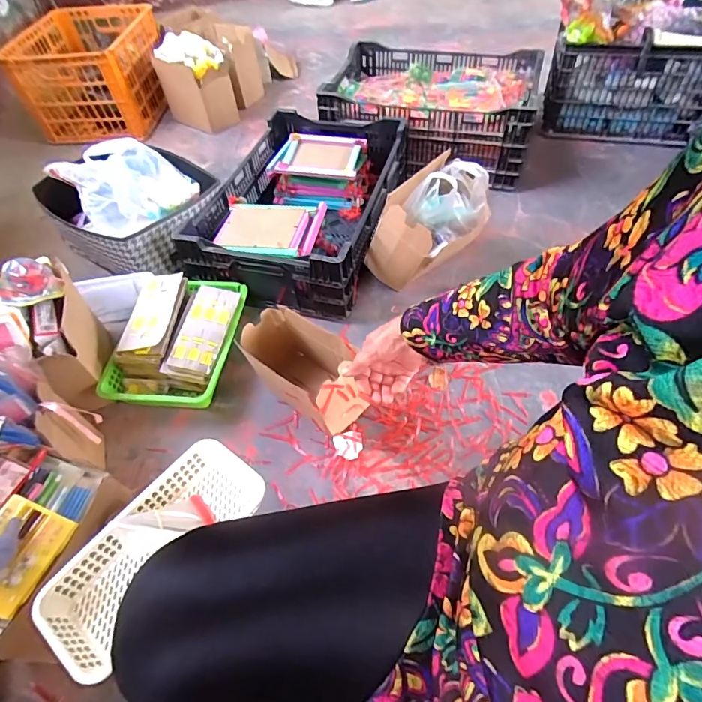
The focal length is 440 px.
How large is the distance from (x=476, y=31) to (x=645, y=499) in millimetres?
2863

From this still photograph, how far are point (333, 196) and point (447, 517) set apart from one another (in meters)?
1.120

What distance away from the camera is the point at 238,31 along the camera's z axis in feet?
5.858

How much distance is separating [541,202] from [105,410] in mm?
1254

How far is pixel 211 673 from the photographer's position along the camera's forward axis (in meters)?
0.297

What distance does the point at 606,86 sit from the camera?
1.356 m

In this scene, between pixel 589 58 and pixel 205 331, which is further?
pixel 589 58

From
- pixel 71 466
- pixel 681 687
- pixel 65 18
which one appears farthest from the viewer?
pixel 65 18

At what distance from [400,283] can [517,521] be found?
0.903 meters

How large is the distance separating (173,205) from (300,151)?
0.395 meters

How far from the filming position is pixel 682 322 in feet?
0.526

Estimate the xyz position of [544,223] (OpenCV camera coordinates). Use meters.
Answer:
(0.542, -0.357, 1.239)

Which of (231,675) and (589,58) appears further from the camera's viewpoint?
(589,58)

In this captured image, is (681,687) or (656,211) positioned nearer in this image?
(681,687)

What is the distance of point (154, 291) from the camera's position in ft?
3.228

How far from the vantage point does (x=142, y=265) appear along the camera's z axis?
3.486 feet

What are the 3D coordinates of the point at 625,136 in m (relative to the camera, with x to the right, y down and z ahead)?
(0.905, -0.705, 1.453)

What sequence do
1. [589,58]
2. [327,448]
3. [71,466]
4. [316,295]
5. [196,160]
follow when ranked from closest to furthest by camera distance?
[71,466] < [327,448] < [316,295] < [589,58] < [196,160]

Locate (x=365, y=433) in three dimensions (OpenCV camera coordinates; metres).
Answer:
(0.028, 0.160, 0.858)

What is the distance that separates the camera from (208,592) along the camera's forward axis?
1.045 ft

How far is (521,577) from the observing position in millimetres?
194

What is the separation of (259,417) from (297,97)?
1.578 m

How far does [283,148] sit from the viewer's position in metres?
1.300
